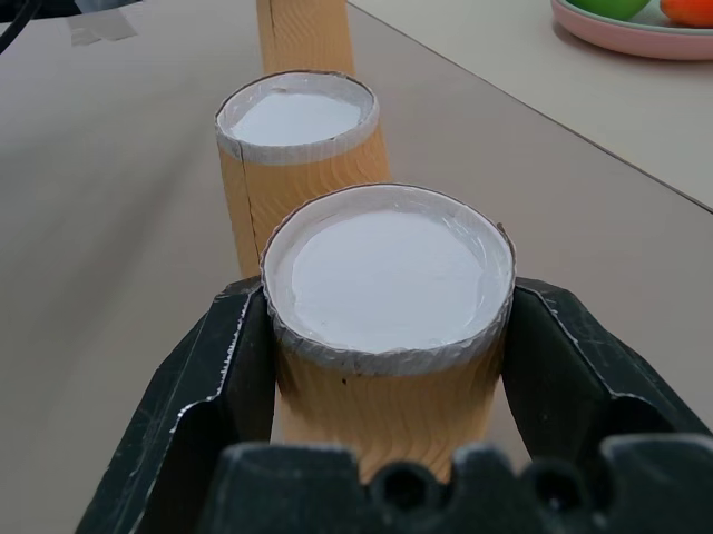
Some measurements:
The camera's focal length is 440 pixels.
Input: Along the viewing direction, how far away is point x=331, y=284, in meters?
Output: 0.091 meters
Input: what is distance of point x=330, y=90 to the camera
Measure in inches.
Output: 6.1 inches
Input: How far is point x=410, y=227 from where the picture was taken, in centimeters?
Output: 10.4 centimeters
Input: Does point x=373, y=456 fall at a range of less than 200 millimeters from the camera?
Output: yes
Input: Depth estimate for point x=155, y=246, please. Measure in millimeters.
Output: 228 millimeters
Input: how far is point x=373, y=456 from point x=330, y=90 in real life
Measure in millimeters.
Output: 123 millimeters
